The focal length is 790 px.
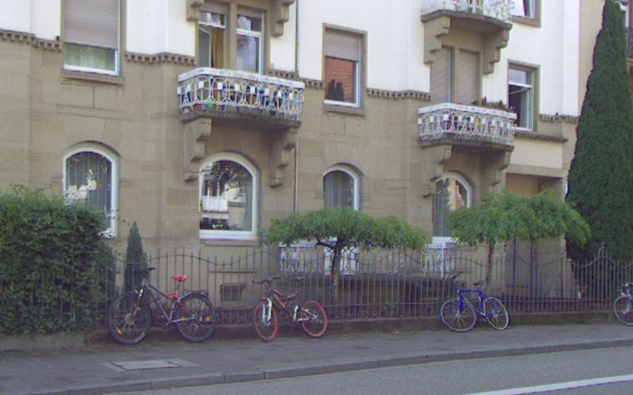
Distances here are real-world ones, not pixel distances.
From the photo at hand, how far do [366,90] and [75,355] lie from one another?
14.5 m

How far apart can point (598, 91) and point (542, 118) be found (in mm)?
7332

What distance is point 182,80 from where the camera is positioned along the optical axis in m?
18.2

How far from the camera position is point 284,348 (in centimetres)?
1129

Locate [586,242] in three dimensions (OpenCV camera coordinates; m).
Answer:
(6.31, 1.07, 19.91)

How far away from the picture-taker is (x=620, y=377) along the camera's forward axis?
1019 centimetres

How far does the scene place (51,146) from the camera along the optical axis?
55.6ft

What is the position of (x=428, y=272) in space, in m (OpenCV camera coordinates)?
(2.74, 1.84, 20.49)

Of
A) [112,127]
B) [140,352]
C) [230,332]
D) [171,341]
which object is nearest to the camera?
[140,352]

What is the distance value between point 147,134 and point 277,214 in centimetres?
356

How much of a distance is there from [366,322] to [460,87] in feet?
40.3

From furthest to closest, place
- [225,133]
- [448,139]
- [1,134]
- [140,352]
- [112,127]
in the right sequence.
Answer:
[448,139]
[225,133]
[112,127]
[1,134]
[140,352]

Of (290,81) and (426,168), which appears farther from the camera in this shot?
(426,168)

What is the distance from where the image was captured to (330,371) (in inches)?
391

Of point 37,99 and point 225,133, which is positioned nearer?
point 37,99

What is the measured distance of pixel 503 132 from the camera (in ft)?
80.7

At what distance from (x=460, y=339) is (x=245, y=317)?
346 centimetres

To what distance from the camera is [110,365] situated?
9.40m

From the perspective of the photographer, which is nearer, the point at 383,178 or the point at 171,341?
the point at 171,341

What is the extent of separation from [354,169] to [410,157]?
5.66 ft

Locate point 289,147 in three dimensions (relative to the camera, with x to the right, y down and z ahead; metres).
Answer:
(-0.76, -1.24, 20.73)

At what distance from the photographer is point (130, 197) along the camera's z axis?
713 inches

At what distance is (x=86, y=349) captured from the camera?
10.4 metres
